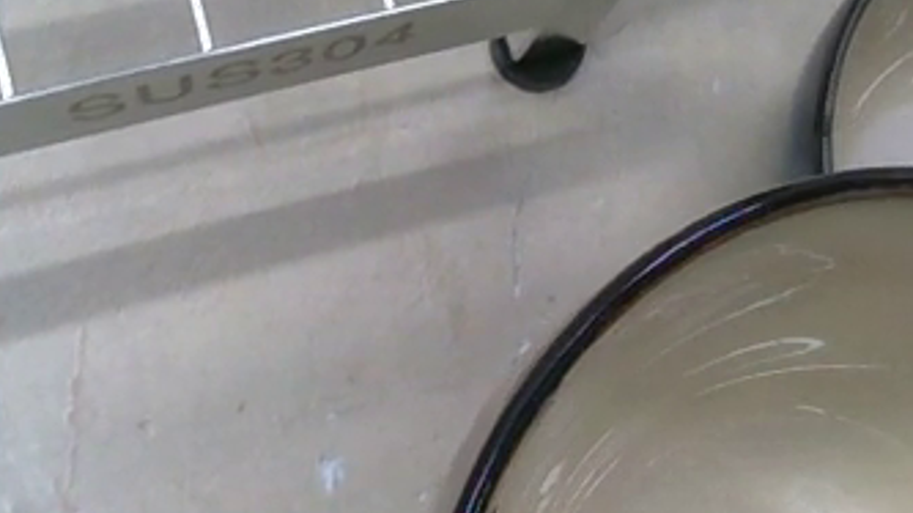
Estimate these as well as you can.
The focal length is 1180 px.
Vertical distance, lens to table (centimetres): 28
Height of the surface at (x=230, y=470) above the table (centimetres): 0
